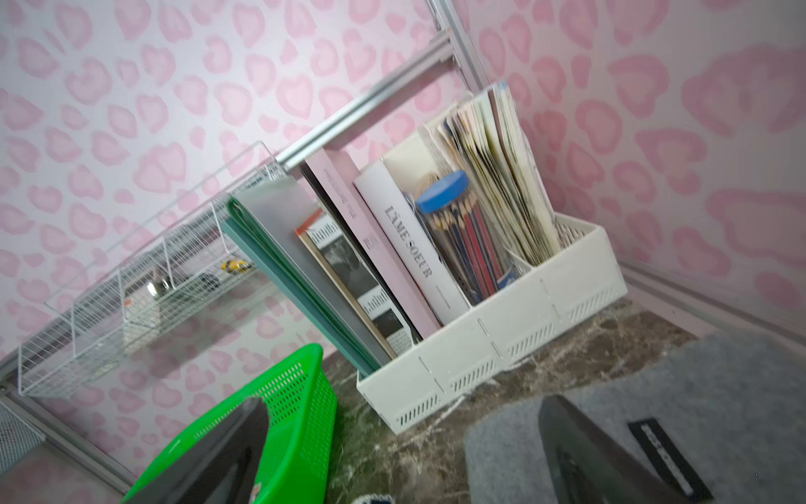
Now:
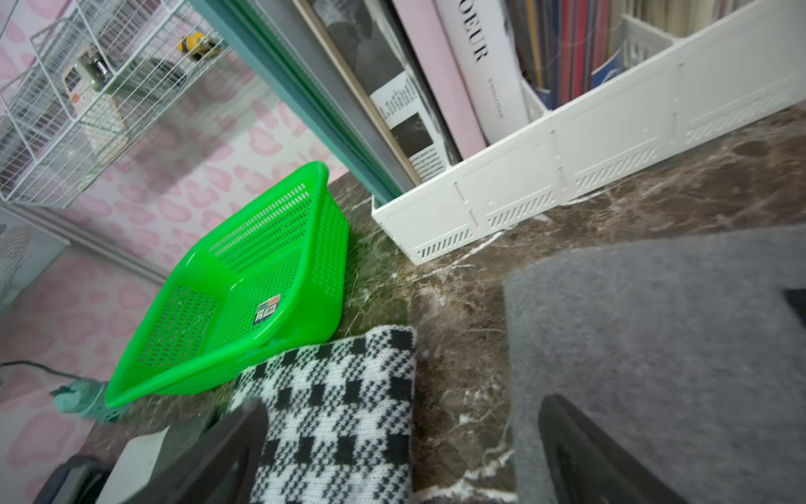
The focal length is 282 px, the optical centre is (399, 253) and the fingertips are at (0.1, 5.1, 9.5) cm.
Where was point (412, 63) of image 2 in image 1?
[382, 284]
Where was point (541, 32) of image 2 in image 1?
[460, 261]
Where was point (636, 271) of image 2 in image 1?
[546, 418]
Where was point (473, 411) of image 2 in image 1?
out of view
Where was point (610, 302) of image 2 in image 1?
[532, 446]
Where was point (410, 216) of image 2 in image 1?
[388, 385]
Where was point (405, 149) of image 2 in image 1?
[383, 332]
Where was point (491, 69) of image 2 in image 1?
[436, 281]
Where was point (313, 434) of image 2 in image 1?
out of view
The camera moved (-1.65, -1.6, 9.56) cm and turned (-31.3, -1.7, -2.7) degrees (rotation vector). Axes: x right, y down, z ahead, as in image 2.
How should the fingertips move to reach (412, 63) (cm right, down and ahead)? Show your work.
In image 1: (382, 284)
Lens distortion: small, but non-square pixels can throw off triangulation
Depth by eye ~ 19.6 cm
Right of the camera ~ 0.9 cm
Down from the camera ~ -12.3 cm
Offset = (right, down, depth) - fingertips = (0.9, -12.3, 19.6) - (0.1, 5.1, 9.5) = (0.8, -17.4, 10.1) cm
Between the fingers? no
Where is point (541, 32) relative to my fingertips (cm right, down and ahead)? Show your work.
In image 1: (460, 261)
Lens distortion: small, but non-square pixels can throw off triangulation
Depth by eye ~ 21.3 cm
Right of the camera ~ 10.7 cm
Down from the camera ~ -15.6 cm
Offset = (right, down, depth) - fingertips = (10.7, -15.6, 21.3) - (0.1, 5.1, 9.5) = (10.6, -20.7, 11.8) cm
Between the fingers? no
